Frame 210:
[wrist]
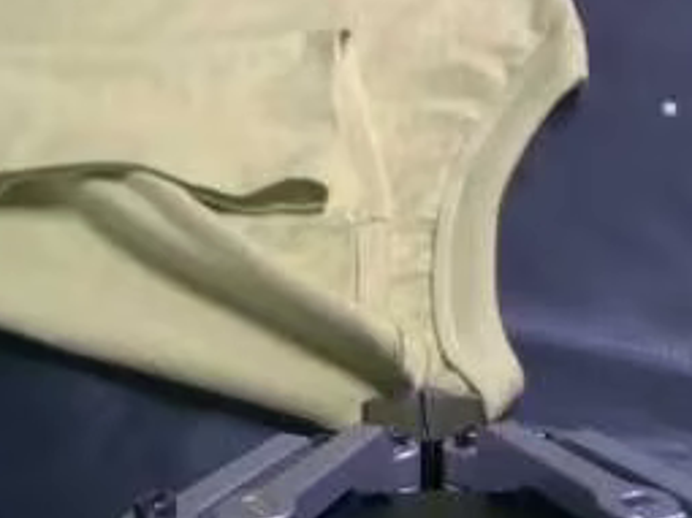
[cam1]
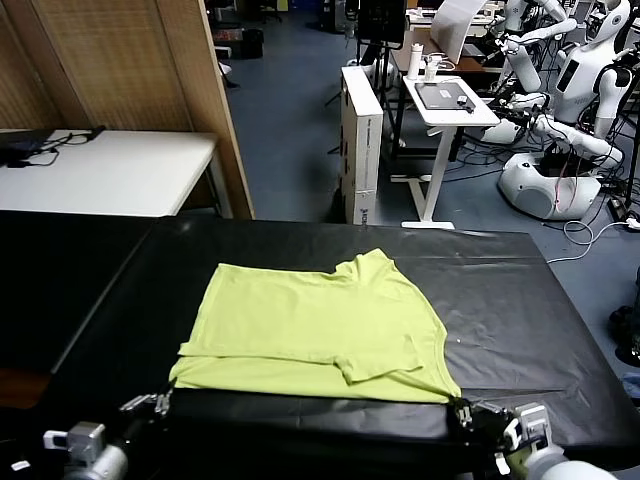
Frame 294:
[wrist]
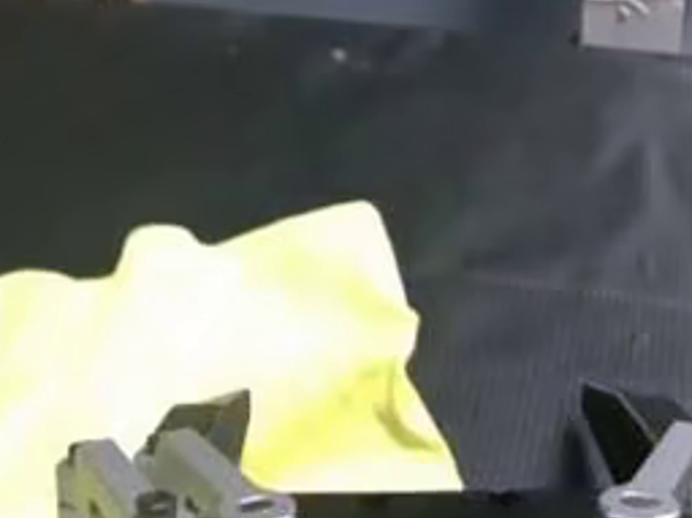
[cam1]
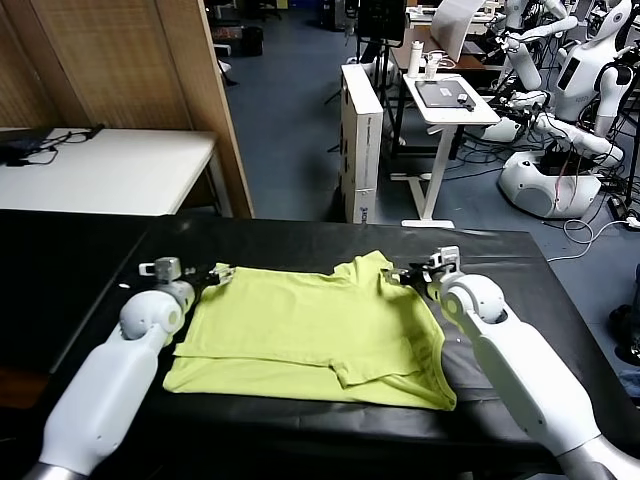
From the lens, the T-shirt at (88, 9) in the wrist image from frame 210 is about 358mm away.
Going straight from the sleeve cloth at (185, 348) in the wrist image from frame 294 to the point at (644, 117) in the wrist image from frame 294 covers 183mm.
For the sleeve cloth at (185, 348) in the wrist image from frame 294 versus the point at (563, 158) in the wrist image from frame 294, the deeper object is the point at (563, 158) in the wrist image from frame 294.
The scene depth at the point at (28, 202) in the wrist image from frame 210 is 307mm.
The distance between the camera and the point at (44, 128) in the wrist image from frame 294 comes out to 374mm.
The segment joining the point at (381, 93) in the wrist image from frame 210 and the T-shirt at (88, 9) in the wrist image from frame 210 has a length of 126mm.
